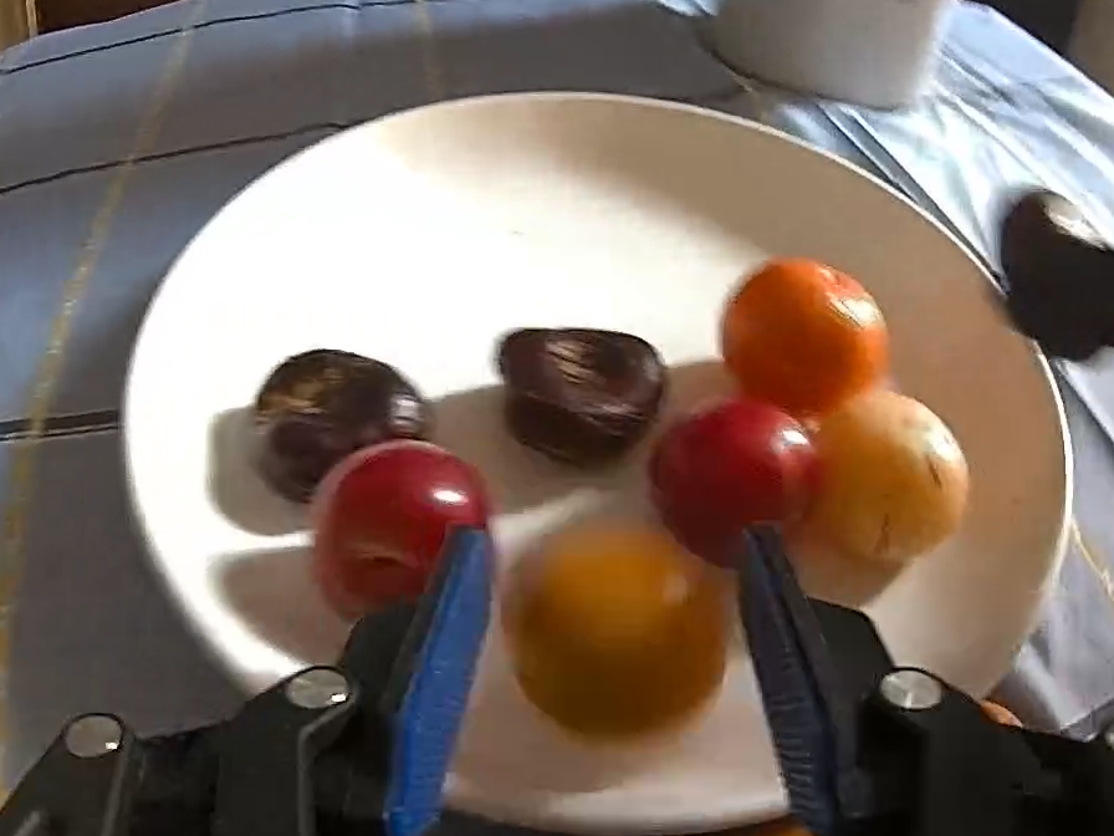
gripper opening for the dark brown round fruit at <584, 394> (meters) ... 0.04
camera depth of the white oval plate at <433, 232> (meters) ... 0.26
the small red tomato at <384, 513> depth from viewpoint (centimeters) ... 14
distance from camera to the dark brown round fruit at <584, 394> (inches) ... 7
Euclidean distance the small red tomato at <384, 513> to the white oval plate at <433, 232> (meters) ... 0.14
